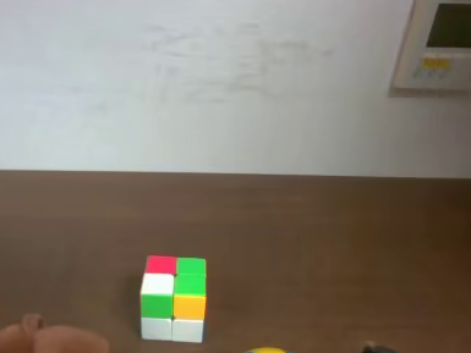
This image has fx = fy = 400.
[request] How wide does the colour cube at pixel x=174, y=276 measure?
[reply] About 0.048 meters
